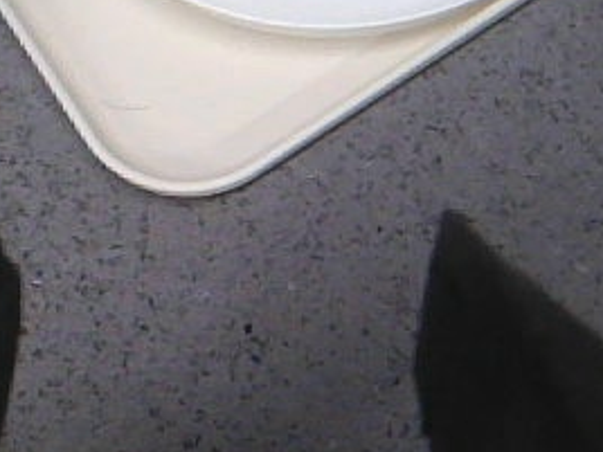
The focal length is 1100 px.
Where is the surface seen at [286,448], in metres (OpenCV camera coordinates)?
(-0.004, 0.055, 0.287)

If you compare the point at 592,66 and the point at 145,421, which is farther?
the point at 592,66

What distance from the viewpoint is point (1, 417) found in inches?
4.80

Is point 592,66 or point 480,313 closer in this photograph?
point 480,313

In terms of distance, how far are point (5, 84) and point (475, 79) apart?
0.455 feet

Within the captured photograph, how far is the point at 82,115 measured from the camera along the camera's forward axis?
307 mm

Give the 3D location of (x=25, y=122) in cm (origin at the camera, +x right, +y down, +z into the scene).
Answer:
(-8.1, -3.0, 31.8)

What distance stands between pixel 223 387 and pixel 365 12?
0.116m

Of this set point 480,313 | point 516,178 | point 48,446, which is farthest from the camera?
point 516,178

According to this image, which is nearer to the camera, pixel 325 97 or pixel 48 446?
pixel 48 446

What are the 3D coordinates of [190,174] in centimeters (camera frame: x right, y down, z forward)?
(-3.1, -1.4, 30.9)

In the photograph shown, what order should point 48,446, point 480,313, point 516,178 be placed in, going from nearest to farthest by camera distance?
point 480,313 → point 48,446 → point 516,178

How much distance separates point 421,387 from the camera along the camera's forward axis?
130mm

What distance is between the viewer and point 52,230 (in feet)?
1.007

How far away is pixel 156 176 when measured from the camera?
0.308 m

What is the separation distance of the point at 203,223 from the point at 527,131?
9.5cm

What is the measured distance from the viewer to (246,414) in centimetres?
29.0

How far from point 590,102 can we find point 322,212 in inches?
3.27

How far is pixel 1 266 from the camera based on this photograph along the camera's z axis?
0.120m

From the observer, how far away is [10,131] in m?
0.317

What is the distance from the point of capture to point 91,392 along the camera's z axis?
0.958ft

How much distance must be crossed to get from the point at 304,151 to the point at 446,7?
0.057 m

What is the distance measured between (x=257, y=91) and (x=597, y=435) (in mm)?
240
